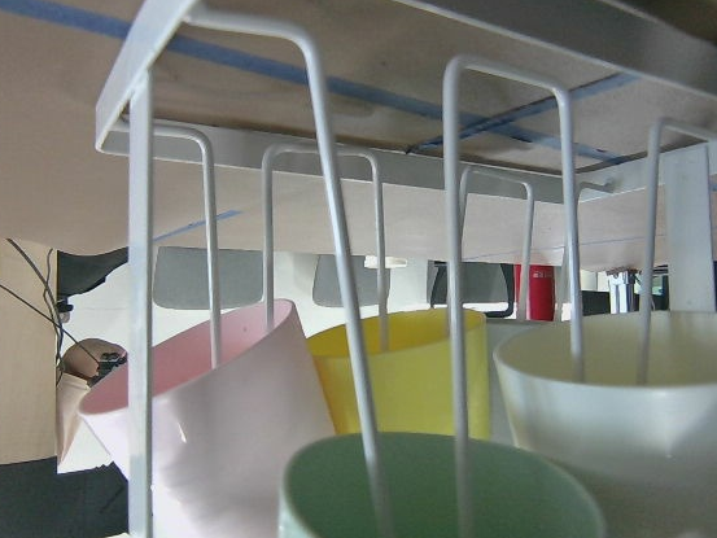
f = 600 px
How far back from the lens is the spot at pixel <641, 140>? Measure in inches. 9.8 inches
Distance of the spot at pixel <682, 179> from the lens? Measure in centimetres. 26.1 centimetres
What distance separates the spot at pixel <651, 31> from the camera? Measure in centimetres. 14.0 centimetres
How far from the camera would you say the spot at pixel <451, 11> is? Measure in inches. 4.2 inches
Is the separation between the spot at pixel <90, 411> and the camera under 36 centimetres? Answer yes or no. yes
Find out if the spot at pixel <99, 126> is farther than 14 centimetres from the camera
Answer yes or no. yes
